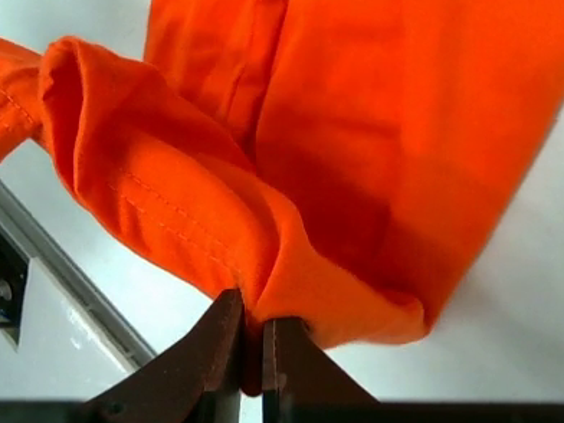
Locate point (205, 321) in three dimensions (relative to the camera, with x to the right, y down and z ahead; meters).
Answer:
(-0.016, 0.023, 0.117)

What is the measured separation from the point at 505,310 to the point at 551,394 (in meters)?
0.04

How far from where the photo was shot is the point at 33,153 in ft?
1.43

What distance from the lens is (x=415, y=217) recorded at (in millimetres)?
231

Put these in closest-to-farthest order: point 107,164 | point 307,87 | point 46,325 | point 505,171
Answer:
point 107,164
point 505,171
point 307,87
point 46,325

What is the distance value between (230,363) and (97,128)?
3.80 inches

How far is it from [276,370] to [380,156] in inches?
6.34

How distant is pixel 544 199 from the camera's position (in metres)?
0.21

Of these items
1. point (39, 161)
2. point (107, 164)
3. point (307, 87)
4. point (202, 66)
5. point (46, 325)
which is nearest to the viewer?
point (107, 164)

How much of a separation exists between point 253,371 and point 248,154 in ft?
0.54

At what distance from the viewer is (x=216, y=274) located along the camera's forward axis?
0.510 ft

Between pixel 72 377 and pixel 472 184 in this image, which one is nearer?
pixel 472 184

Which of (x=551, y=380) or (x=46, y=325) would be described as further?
(x=46, y=325)

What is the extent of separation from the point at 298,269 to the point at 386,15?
5.15 inches

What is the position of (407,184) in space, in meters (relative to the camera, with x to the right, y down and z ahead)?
(0.051, -0.011, 0.230)

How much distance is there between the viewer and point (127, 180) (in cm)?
17.1

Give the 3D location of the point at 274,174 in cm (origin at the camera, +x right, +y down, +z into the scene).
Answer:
(-0.4, -1.7, 26.8)

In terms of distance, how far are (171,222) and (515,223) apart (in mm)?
134

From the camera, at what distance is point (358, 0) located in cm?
23.2

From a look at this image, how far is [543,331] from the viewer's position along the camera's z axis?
0.720 ft

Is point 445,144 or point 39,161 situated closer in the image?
point 445,144

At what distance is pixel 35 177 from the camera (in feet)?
1.46

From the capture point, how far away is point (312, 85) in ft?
0.82
